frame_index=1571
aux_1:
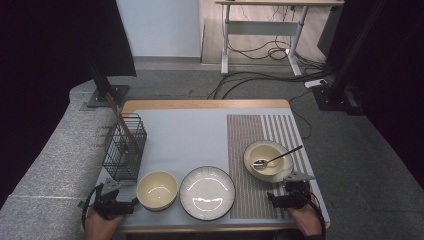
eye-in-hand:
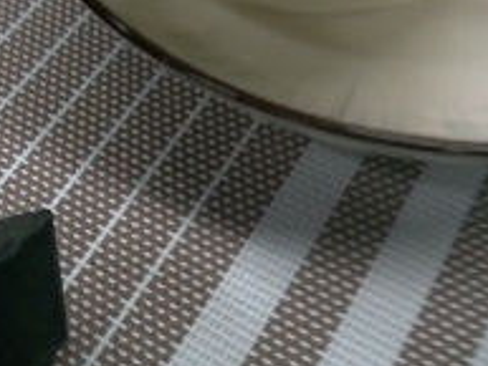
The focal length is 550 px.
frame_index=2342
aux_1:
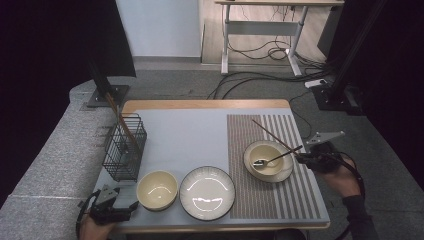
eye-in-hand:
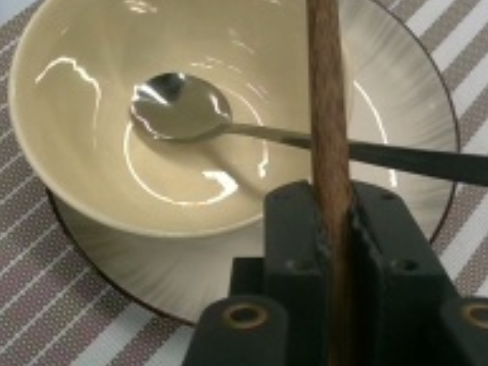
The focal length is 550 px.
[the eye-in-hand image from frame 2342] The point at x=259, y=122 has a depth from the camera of 25.3 cm.
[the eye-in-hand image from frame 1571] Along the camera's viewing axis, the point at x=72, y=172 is 11.4 cm out.
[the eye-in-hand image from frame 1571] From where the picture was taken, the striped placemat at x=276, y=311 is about 9.8 cm away.
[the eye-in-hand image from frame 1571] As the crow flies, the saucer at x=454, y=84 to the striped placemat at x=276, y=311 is 5.6 cm.
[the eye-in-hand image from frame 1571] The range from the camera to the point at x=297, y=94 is 10.0 cm.
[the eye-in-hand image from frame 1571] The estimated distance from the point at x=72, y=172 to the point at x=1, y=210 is 1.5 cm.
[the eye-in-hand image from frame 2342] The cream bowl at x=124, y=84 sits 25.1 cm from the camera.
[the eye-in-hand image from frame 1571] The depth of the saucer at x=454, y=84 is 10.6 cm.
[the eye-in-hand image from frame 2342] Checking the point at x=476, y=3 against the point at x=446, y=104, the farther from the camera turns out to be the point at x=476, y=3.
